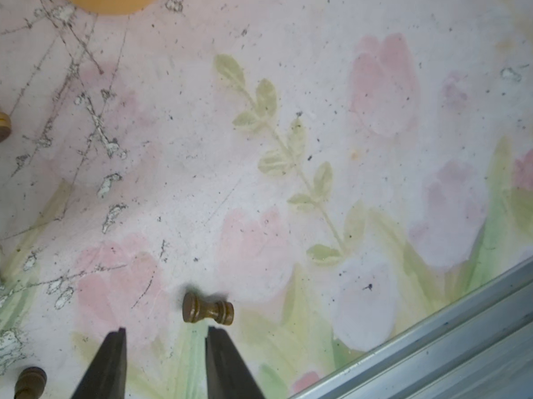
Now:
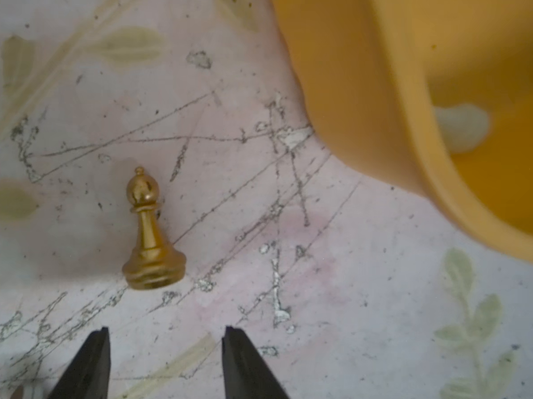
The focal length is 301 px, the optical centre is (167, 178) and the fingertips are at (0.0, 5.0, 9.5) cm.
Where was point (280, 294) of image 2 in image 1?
[104, 131]
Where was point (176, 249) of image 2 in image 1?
[9, 118]
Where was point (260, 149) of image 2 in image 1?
[44, 28]
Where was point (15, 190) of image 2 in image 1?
out of view
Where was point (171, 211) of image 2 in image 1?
out of view
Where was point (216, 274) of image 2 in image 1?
[50, 131]
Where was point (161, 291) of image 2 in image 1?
[12, 156]
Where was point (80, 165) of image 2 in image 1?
out of view
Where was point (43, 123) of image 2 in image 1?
out of view
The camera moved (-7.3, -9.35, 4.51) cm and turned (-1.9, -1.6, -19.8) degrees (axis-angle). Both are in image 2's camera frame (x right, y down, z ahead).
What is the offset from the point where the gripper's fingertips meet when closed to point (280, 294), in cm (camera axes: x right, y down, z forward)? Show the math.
In image 1: (104, 131)
Lens distortion: small
With the camera's turn undone = (104, 131) rotated by (1.9, 1.6, 19.8) degrees = (134, 104)
Disparity in y = 104 - 294 = -190 px
Pixels from centre = 104 - 178 = -74 px
Depth = (focal length · move down - pixels from centre · move ahead) / disparity = (301 · (-9.35) - (-74) · 4.51) / (-190) = (-2814.35 - (-333.74)) / (-190) = -2480.61 / (-190) = 13.1 cm
Right of the camera ≈ 4.9 cm
Down from the camera ≈ 4.8 cm
From the fingertips = (right, down, depth) - fingertips = (4.9, 4.8, 13.1) - (0.0, 5.0, 9.5) = (4.9, -0.2, 3.6) cm
Is that point where the fingertips would close? no
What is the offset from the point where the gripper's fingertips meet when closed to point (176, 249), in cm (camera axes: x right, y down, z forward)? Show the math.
In image 1: (9, 118)
Lens distortion: small
With the camera's turn undone = (9, 118) rotated by (1.9, 1.6, 19.8) degrees = (49, 60)
Disparity in y = 60 - 249 = -189 px
Pixels from centre = 60 - 178 = -118 px
Depth = (focal length · move down - pixels from centre · move ahead) / disparity = (301 · (-9.35) - (-118) · 4.51) / (-189) = (-2814.35 - (-532.18)) / (-189) = -2282.17 / (-189) = 12.1 cm
Right of the camera ≈ 0.4 cm
Down from the camera ≈ 2.7 cm
From the fingertips = (right, down, depth) - fingertips = (0.4, 2.7, 12.1) - (0.0, 5.0, 9.5) = (0.4, -2.3, 2.6) cm
Is that point where the fingertips would close? no
